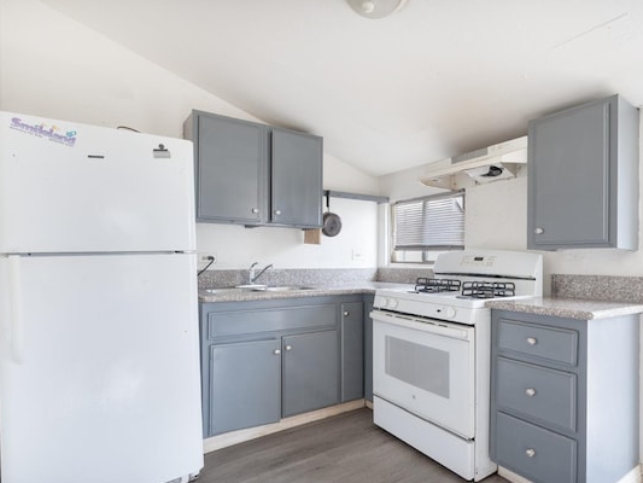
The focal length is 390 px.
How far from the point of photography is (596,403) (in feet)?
5.33

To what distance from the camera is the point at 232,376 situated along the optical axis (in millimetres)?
2365

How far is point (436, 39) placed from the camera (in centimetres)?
183

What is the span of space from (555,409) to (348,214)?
226cm

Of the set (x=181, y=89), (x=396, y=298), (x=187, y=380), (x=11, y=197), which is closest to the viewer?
(x=11, y=197)

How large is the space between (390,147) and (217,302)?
176 centimetres

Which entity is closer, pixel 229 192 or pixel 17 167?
pixel 17 167

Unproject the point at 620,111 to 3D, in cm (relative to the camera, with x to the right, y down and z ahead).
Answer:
(144, -62, 178)

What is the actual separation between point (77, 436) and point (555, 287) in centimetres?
256

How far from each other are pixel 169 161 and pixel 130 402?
3.73 ft

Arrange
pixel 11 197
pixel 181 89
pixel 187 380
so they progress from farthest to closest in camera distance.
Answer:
pixel 181 89, pixel 187 380, pixel 11 197

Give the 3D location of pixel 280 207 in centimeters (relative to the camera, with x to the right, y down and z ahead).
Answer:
(-30, -25, 284)

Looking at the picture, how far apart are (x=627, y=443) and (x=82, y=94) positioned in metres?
3.65

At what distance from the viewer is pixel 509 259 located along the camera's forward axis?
2.33 meters

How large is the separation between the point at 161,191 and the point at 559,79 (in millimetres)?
2019

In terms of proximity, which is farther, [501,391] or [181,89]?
[181,89]

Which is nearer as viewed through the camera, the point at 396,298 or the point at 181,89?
the point at 396,298

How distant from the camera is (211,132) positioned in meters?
2.60

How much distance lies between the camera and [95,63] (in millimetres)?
2597

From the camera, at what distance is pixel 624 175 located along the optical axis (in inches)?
70.7

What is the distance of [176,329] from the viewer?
6.27 ft

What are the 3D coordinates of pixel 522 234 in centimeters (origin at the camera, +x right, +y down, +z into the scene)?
(130, -4, 243)

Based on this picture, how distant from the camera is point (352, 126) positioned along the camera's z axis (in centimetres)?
286
